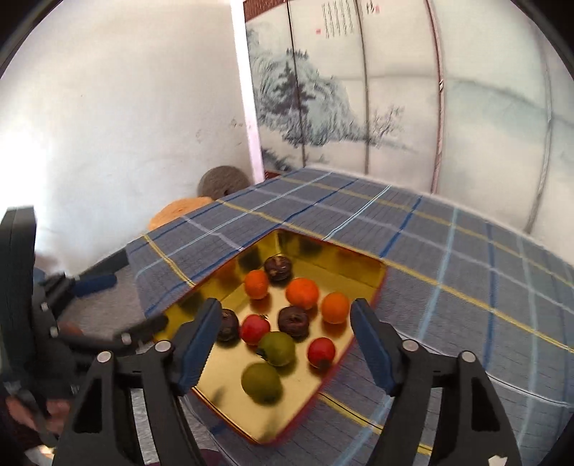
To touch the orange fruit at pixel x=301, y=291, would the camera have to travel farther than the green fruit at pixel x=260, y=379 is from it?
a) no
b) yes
b
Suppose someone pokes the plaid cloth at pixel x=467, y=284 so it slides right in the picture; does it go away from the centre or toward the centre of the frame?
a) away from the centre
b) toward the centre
a
